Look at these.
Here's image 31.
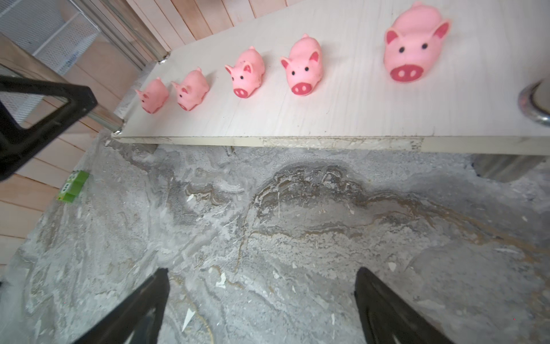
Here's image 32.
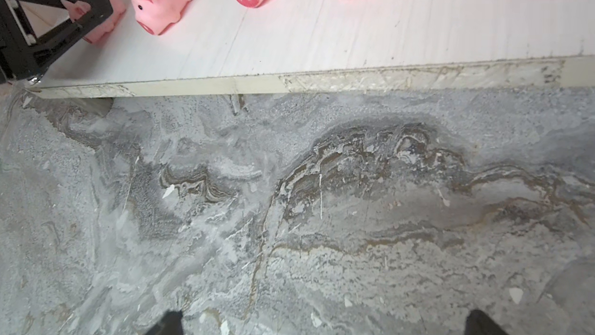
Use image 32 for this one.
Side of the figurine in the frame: left.
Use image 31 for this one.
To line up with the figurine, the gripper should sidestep left.
